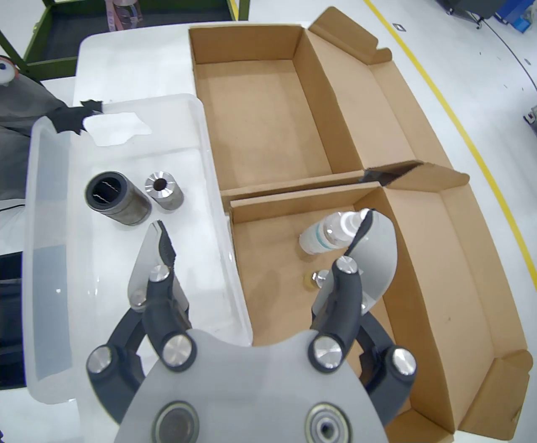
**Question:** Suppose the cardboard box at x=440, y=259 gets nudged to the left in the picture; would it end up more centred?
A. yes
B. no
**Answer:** A.

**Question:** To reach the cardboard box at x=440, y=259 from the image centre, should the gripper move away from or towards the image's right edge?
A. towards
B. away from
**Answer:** A.

